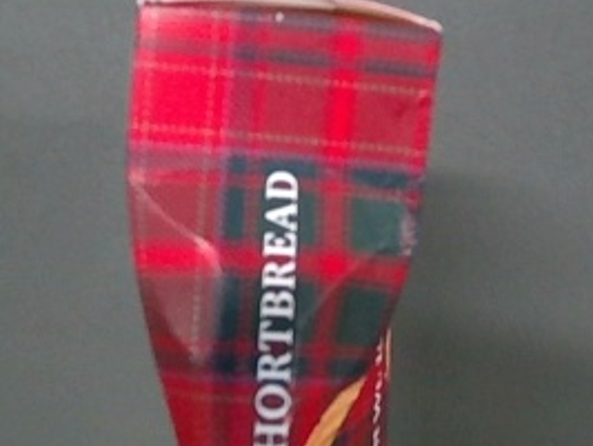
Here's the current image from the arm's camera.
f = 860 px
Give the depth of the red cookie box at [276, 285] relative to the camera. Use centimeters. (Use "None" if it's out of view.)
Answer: Approximately 11.3 centimeters.
